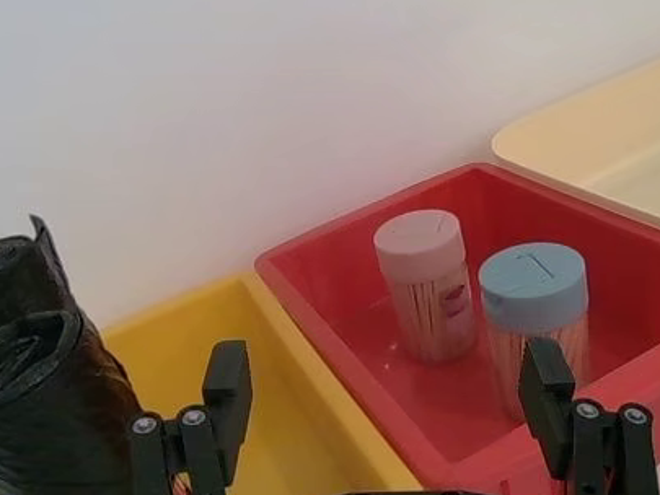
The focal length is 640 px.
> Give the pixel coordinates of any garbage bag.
<31, 463>
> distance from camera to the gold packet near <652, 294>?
Gold packet not found
